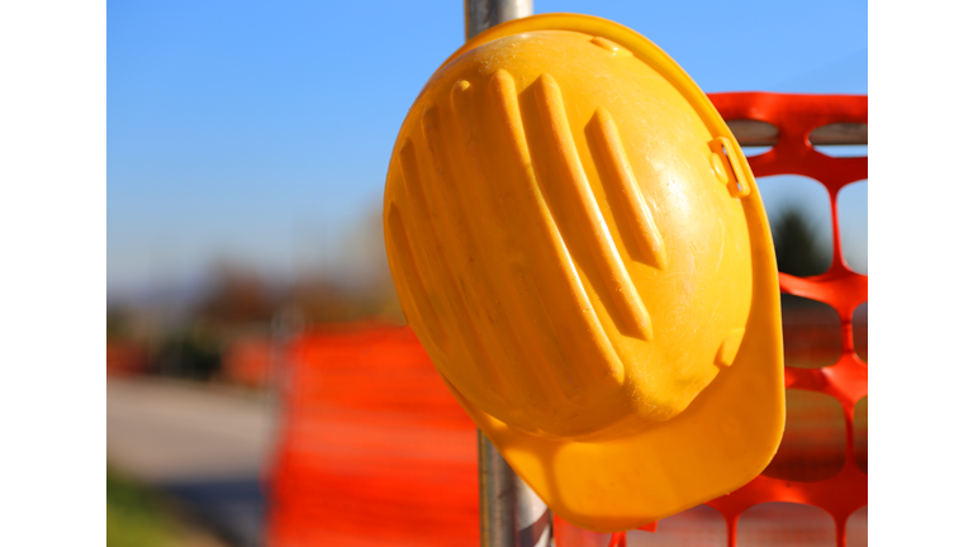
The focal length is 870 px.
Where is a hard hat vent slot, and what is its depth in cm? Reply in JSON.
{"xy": [729, 167], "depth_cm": 46.9}
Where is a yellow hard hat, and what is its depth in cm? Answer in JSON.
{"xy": [589, 269], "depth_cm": 42.8}
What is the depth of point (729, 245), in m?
0.454
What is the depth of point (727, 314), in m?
0.465
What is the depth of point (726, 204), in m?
0.458
